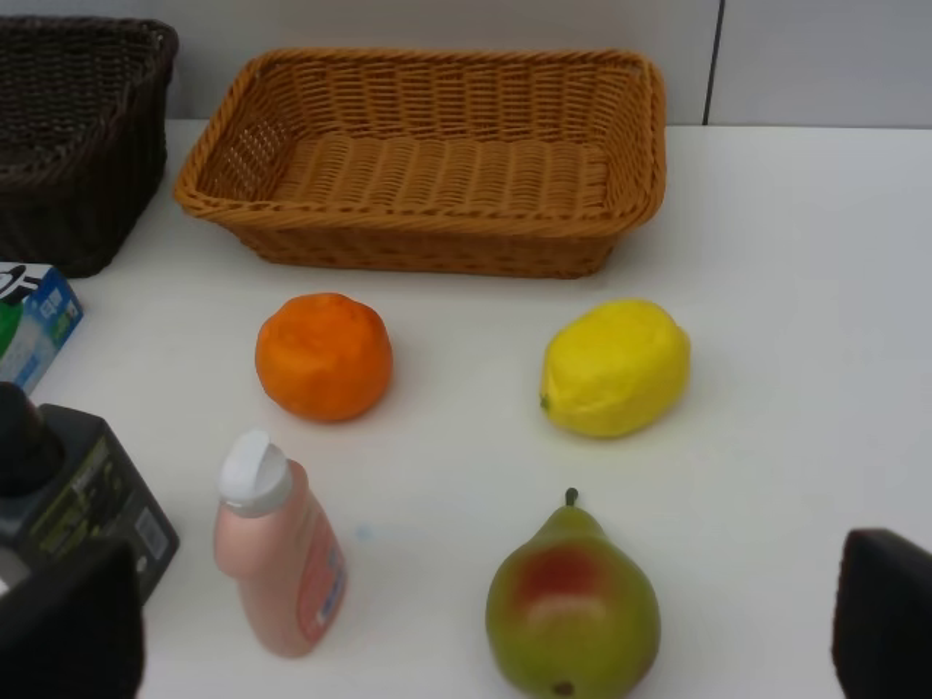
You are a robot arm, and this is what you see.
### Where in the image can you see the pear?
column 571, row 612

